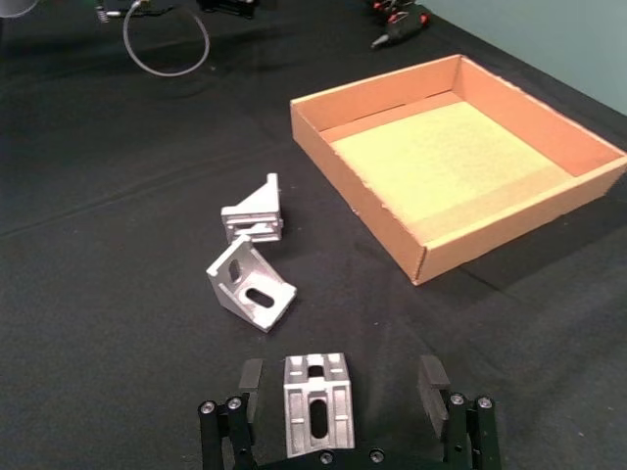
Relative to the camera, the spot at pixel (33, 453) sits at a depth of 20.7 cm.
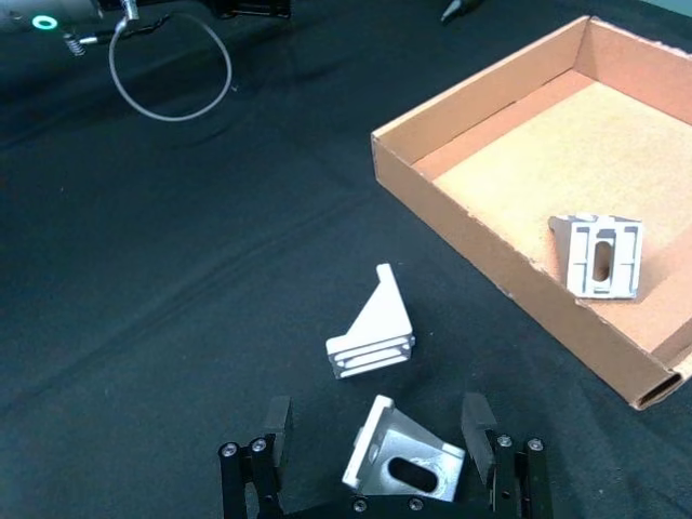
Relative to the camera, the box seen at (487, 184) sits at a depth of 28.4 cm.
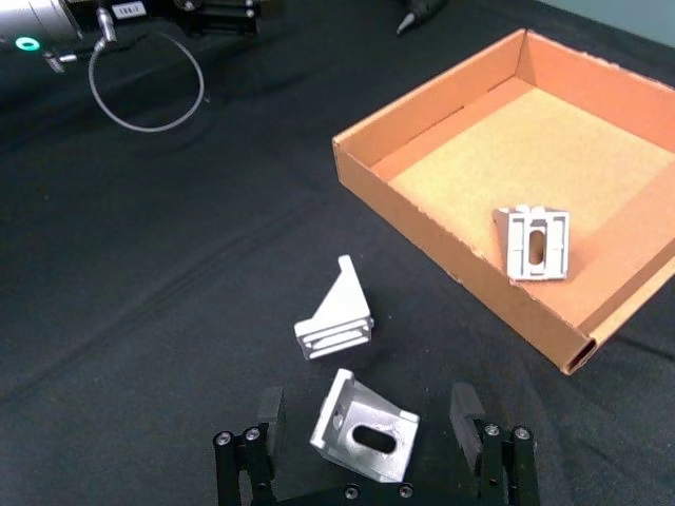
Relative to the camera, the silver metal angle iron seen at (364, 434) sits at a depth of 20.8 cm.
